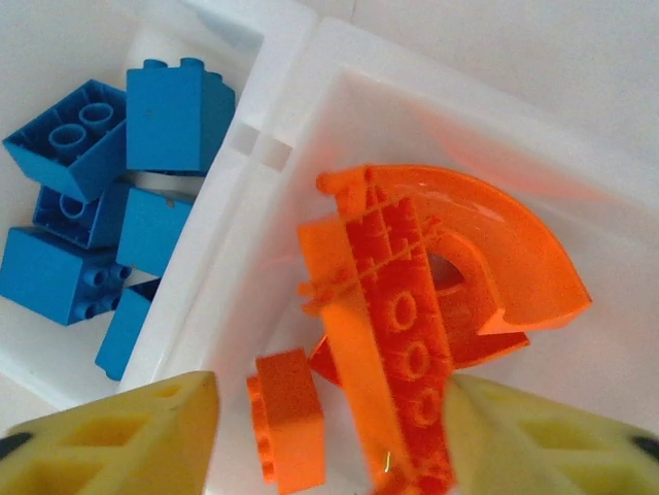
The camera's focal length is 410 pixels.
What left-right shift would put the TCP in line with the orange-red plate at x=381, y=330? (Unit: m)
0.013 to the right
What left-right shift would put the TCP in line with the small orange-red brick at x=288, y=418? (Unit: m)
0.015 to the left
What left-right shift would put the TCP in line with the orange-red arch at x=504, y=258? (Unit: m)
0.057 to the right
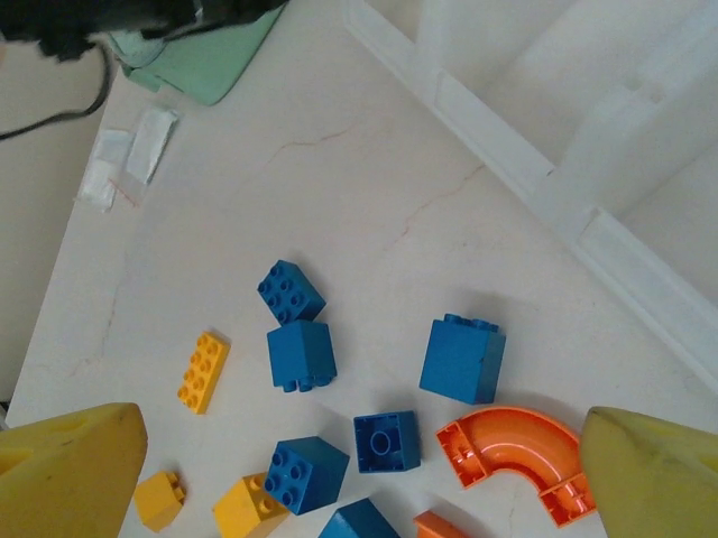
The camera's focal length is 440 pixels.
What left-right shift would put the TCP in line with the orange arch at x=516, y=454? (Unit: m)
0.079 to the right
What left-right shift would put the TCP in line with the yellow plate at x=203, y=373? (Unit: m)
0.133 to the left
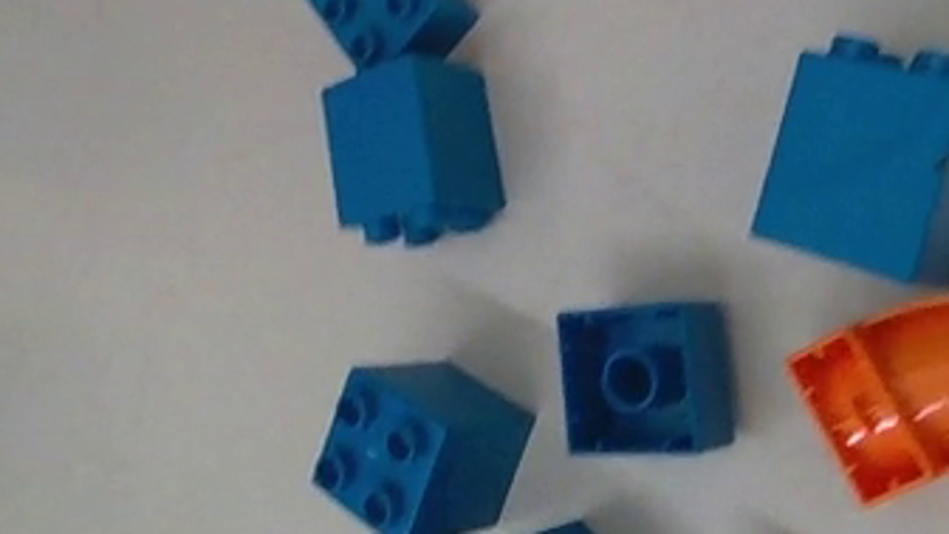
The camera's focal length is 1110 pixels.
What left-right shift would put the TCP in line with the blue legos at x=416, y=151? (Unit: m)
0.003 to the left
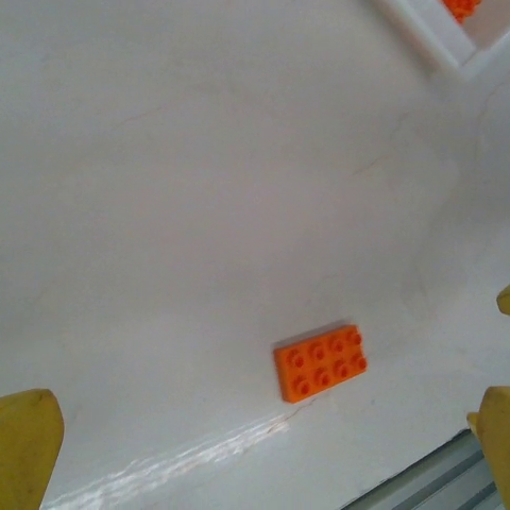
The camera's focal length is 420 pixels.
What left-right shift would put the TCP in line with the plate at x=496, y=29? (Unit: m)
0.191 to the right
